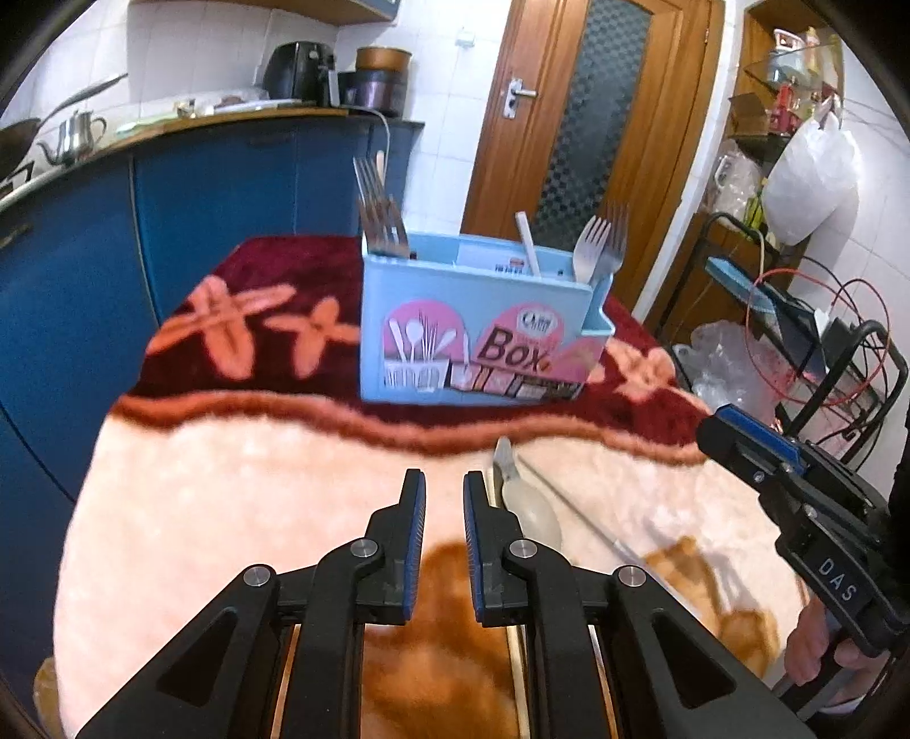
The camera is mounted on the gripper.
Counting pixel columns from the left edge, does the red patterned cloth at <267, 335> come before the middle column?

yes

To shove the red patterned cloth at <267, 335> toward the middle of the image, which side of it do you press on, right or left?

left

